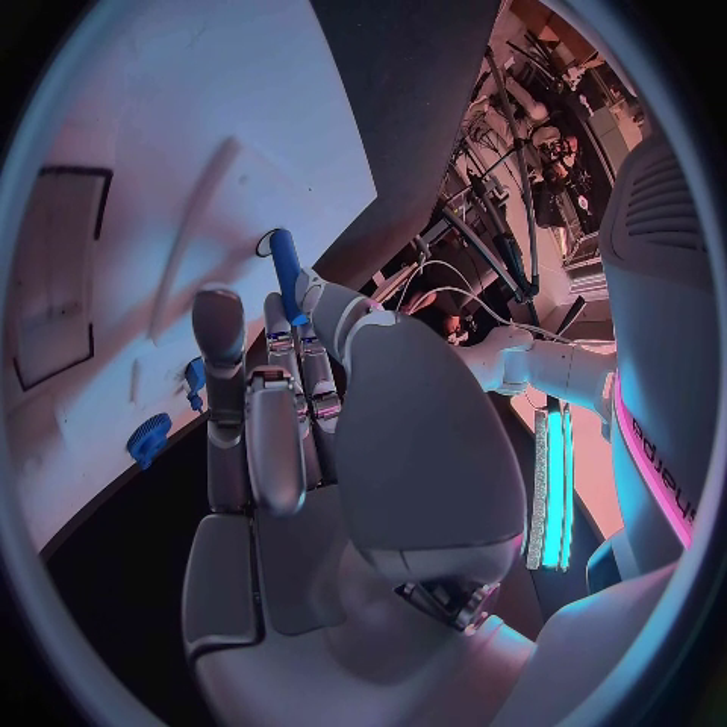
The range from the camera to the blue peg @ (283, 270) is 11.8 centimeters.
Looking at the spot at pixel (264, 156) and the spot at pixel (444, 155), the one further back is the spot at pixel (444, 155).
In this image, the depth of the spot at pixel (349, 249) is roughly 27.1 centimeters.
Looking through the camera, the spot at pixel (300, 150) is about 8.5 centimeters away.
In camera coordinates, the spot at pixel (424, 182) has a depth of 25.1 centimeters.
